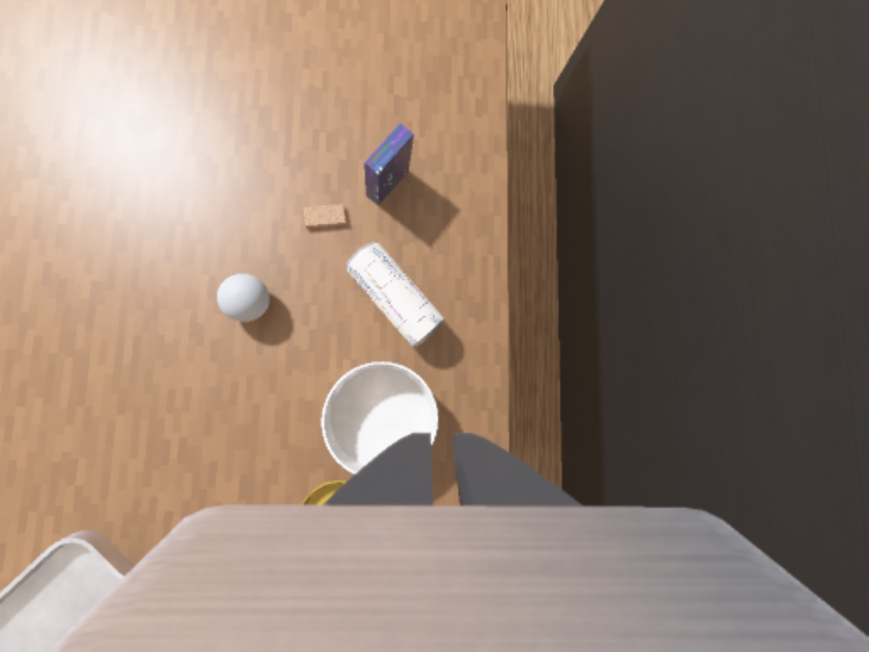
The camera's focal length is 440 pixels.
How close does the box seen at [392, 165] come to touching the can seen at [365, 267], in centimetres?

6.0 centimetres.

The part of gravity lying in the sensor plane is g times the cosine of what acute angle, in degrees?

80 degrees.

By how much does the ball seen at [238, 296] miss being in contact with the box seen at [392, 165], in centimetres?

17.4 centimetres.

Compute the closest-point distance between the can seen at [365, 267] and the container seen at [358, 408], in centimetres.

2.9 centimetres.

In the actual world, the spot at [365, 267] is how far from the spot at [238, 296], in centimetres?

14.6 centimetres.

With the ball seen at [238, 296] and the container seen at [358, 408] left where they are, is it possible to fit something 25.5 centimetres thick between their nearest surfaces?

No.

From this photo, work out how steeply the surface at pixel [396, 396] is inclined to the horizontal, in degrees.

0 degrees.

